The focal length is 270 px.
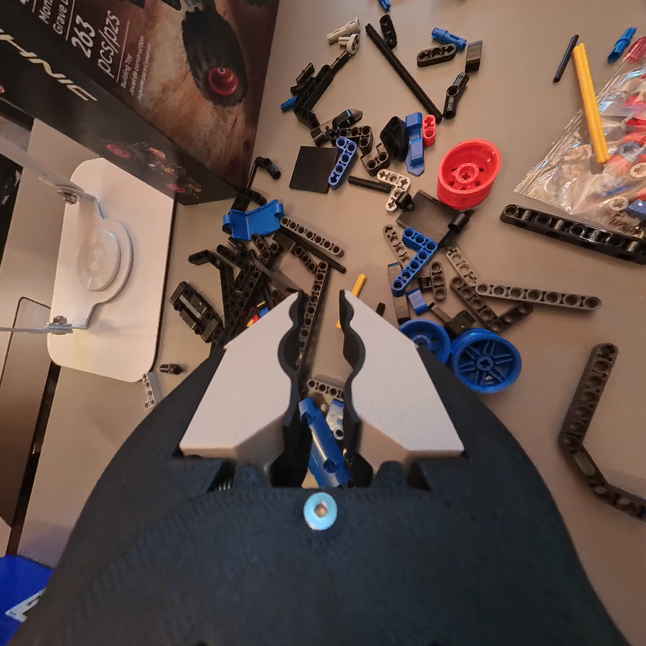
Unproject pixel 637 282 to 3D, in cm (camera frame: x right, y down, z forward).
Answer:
(15.7, -2.0, 13.5)

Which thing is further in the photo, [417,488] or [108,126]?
[108,126]

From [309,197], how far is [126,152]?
0.405 ft

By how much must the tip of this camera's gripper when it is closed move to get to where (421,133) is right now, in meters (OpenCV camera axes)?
(0.063, -0.105, 0.021)

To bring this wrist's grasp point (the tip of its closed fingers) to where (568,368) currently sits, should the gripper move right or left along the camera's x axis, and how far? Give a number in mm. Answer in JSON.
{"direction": "right", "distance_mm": 129}

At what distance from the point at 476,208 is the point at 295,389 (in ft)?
0.521

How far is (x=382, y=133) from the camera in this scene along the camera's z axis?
0.179m

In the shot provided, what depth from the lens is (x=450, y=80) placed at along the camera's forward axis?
0.568 ft

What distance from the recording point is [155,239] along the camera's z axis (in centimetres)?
25.5

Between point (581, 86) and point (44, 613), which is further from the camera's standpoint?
point (581, 86)

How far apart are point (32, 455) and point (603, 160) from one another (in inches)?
21.78

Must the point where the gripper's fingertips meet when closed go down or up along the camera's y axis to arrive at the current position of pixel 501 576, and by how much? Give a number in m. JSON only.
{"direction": "down", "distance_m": 0.054}

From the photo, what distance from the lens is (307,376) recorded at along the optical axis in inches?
7.67

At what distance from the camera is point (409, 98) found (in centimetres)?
18.2

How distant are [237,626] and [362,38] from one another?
0.978ft

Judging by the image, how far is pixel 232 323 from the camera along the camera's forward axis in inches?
8.06

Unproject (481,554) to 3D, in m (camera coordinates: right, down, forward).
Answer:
(0.026, 0.038, 0.044)

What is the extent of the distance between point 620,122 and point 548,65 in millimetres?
53

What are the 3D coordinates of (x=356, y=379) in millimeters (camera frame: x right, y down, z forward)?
(10, 17, 82)

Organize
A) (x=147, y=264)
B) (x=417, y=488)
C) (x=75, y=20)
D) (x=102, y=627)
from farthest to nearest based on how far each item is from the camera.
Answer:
(x=147, y=264) > (x=75, y=20) > (x=417, y=488) > (x=102, y=627)

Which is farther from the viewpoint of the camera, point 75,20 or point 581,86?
point 581,86

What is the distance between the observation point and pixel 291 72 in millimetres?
216

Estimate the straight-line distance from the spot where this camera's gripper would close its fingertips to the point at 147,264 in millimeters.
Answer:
200

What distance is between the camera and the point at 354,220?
0.190 m

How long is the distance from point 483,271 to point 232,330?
6.76 inches

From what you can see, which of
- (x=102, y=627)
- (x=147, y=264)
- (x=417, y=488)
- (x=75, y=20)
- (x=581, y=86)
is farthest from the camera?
(x=147, y=264)

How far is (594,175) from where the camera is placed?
0.141 metres
